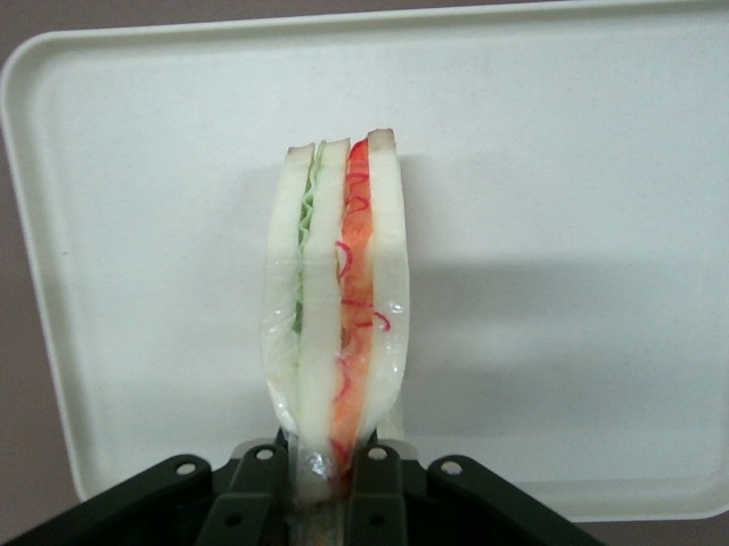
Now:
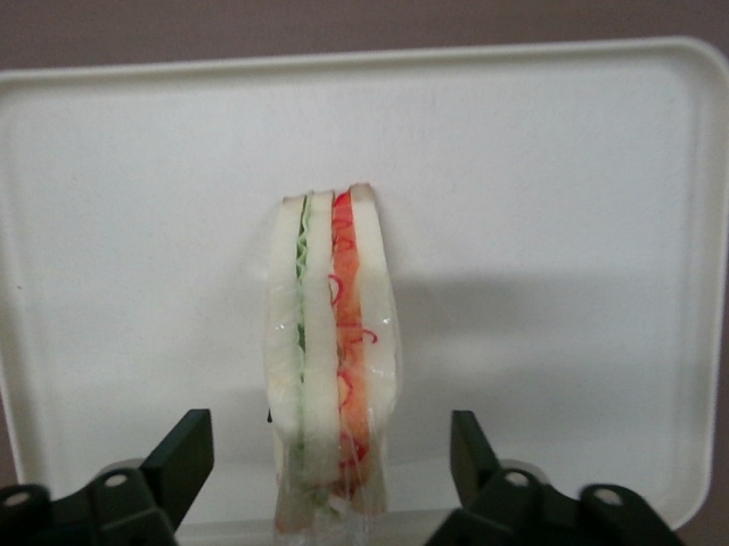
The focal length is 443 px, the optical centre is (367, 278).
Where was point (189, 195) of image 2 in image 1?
[233, 160]
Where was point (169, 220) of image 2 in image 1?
[212, 185]
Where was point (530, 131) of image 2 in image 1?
[587, 94]
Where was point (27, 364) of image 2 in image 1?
[74, 329]
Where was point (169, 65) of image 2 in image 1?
[213, 24]
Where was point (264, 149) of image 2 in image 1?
[310, 113]
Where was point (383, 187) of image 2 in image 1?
[431, 152]
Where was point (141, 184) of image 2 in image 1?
[184, 149]
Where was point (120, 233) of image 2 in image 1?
[163, 199]
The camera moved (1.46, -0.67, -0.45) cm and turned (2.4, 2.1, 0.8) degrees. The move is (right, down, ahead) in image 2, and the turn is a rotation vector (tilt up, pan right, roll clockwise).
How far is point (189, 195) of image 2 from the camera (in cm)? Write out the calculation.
Same point in image 1: (233, 160)
Lens distortion: small
Without the rotation = (233, 160) rotated by (-2.4, -2.1, -0.8) degrees = (215, 180)
Parallax in x = 215 - 189 = 26 px
Pixels from centre = 215 - 367 = -152 px
Depth = (focal length · move right - pixels from centre · move ahead) / parallax = (443 · 1.46 - (-152) · (-0.45)) / 26 = (646.78 - 68.4) / 26 = 578.38 / 26 = 22.2 cm
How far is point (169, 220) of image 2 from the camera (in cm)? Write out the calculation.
Same point in image 1: (212, 185)
Lens distortion: small
Without the rotation = (212, 185) rotated by (-2.4, -2.1, -0.8) degrees = (194, 205)
Parallax in x = 194 - 169 = 25 px
Pixels from centre = 194 - 367 = -173 px
Depth = (focal length · move right - pixels from centre · move ahead) / parallax = (443 · 1.46 - (-173) · (-0.45)) / 25 = (646.78 - 77.85) / 25 = 568.93 / 25 = 22.8 cm
